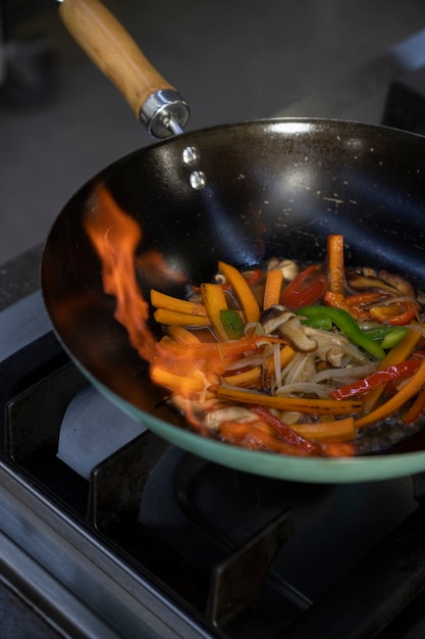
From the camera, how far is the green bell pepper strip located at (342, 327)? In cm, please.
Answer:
Approximately 85.1 centimeters
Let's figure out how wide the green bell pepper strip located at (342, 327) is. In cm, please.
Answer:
Approximately 1.2 centimeters
